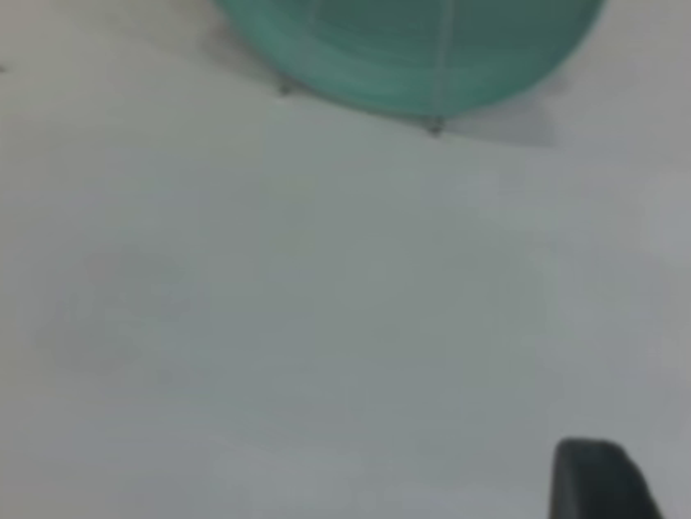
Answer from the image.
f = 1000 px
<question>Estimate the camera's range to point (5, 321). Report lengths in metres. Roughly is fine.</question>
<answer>0.46</answer>
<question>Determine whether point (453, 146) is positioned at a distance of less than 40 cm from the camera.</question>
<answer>nope</answer>
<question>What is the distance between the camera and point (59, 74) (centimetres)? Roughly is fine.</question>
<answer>54</answer>
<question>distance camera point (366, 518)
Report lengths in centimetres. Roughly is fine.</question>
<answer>43</answer>
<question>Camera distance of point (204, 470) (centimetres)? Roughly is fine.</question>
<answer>44</answer>
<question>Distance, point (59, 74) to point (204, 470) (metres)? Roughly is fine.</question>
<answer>0.24</answer>
